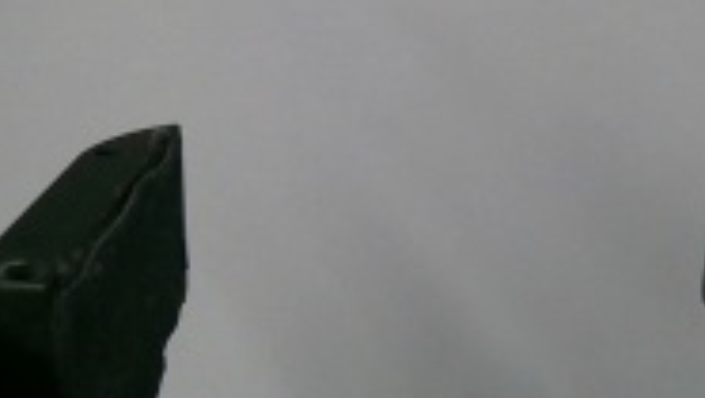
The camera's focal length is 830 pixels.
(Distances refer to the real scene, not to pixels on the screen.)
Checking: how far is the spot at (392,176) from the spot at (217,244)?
4.8 cm.
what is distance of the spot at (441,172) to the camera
21.3 cm.
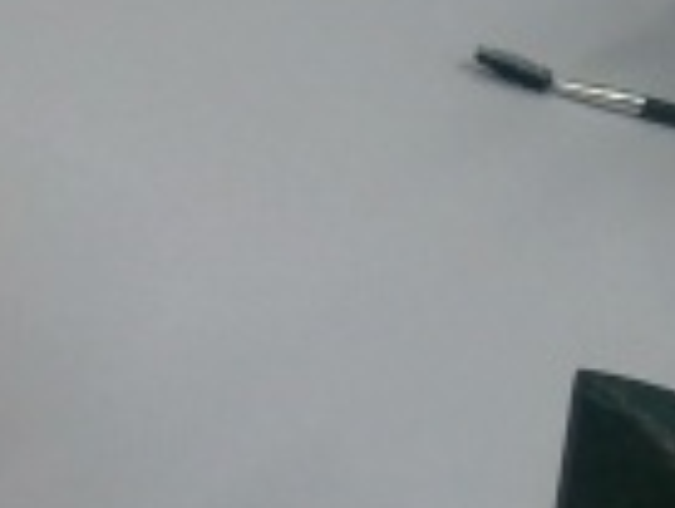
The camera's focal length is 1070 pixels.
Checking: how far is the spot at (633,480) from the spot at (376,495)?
14.6 cm.
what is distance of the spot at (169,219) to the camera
27.6 cm.
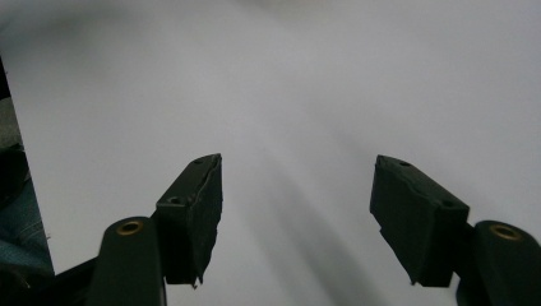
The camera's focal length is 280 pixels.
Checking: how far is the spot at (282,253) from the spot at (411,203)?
10.1 cm.
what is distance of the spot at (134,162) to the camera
20.9 cm.
